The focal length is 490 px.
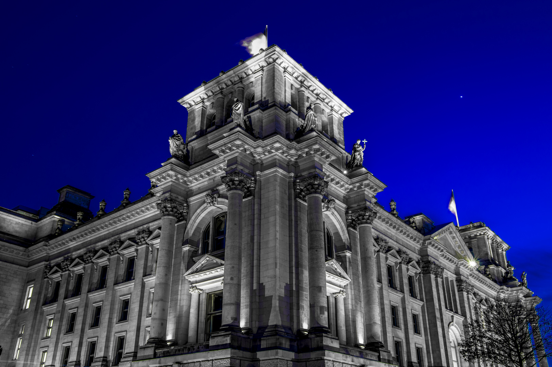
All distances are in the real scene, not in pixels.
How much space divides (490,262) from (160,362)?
185 ft

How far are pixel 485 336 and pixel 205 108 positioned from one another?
102ft

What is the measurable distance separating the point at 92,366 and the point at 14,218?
22163 mm

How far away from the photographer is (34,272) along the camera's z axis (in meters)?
49.6

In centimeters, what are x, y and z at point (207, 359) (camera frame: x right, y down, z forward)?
(-350, 898, 2511)

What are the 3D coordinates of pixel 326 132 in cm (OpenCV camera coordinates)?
(391, -396, 3831)

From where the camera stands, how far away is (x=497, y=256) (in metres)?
73.6

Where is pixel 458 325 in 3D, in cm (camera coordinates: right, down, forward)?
(1941, 1504, 5219)

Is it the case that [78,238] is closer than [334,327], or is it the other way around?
[334,327]

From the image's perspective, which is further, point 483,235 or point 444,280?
point 483,235

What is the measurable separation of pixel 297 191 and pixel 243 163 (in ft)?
12.5

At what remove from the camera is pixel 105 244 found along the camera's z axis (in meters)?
44.3

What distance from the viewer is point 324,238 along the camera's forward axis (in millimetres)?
34156

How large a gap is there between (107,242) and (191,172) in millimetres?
14860

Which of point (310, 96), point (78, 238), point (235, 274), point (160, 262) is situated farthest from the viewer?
point (78, 238)

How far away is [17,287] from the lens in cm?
4888

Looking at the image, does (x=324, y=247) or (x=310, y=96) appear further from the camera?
(x=310, y=96)

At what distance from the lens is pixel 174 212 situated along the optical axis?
33.6 metres

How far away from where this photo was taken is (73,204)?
56344 millimetres

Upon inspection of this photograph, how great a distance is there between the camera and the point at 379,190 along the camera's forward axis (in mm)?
37469

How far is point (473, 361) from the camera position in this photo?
48.4 m

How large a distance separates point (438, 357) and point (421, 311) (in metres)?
4.29

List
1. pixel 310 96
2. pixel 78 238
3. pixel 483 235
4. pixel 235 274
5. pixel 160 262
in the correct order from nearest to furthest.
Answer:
pixel 235 274
pixel 160 262
pixel 310 96
pixel 78 238
pixel 483 235
